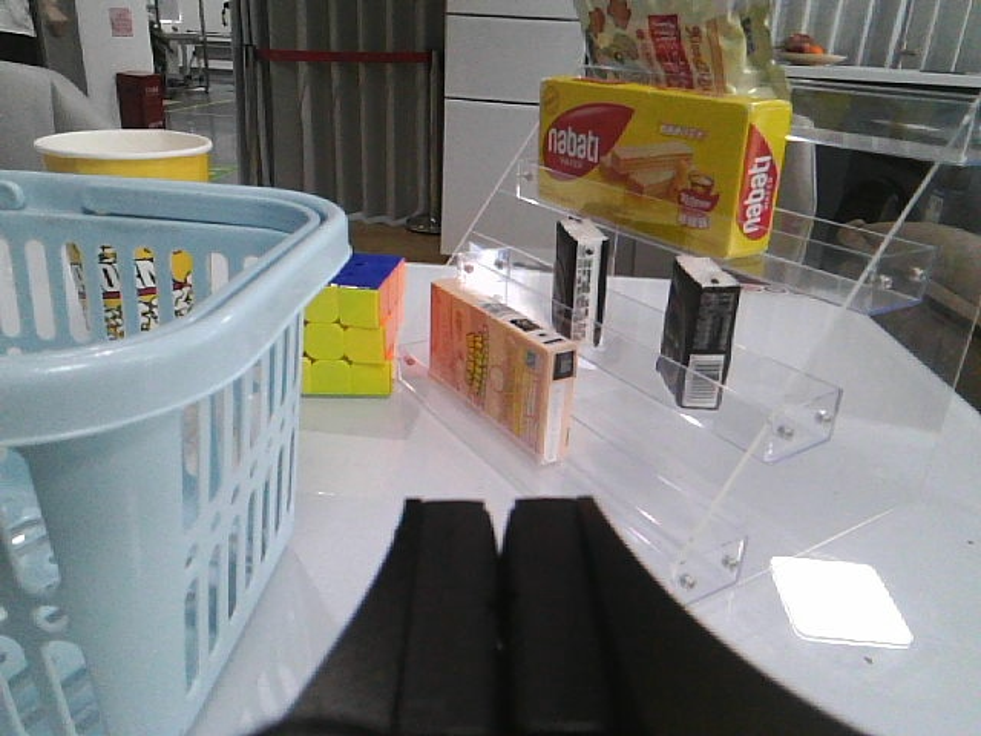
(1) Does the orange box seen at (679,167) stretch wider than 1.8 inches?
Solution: yes
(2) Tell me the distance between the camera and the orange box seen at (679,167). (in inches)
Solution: 18.0
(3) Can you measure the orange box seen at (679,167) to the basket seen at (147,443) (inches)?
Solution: 13.8
